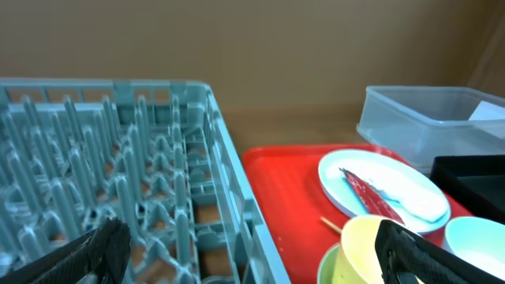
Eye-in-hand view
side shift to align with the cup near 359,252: right 9cm
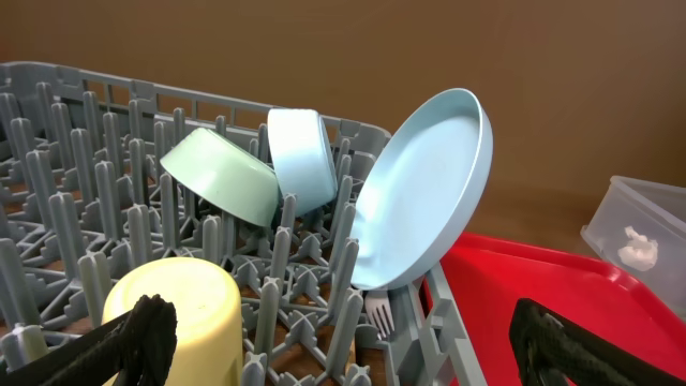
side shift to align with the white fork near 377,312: right 3cm
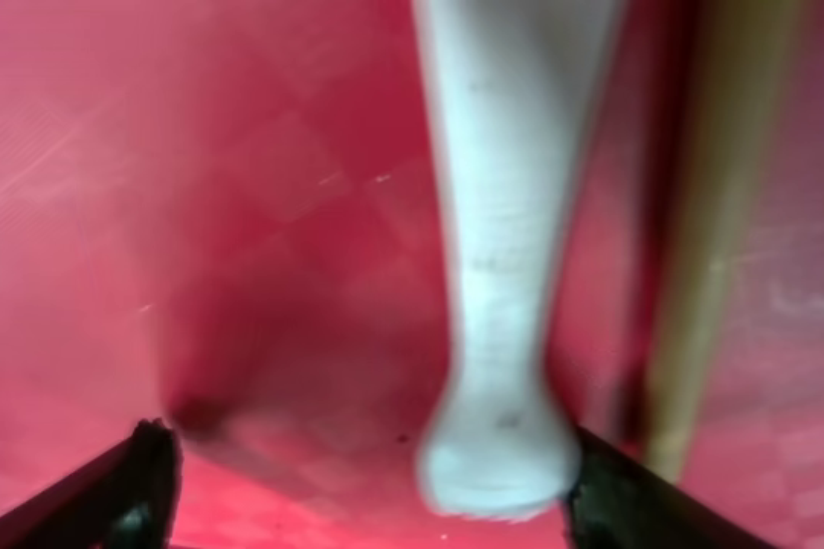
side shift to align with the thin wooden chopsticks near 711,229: right 5cm
